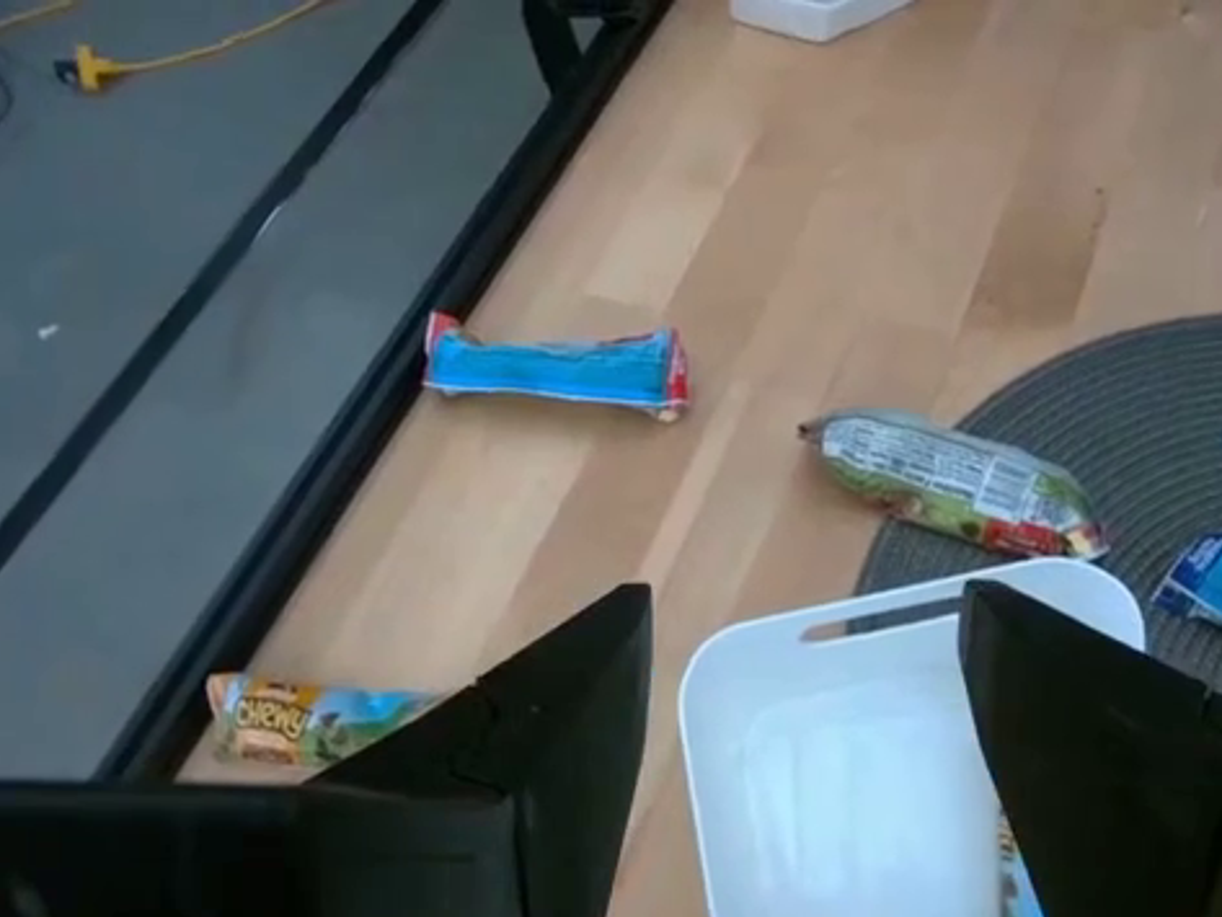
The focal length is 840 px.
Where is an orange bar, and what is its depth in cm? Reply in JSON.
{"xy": [306, 716], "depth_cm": 33.2}
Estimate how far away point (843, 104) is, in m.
0.482
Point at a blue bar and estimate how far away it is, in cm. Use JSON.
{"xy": [559, 368], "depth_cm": 38.9}
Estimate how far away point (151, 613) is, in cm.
139.0
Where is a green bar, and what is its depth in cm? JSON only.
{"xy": [957, 484], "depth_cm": 34.0}
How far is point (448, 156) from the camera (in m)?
1.851
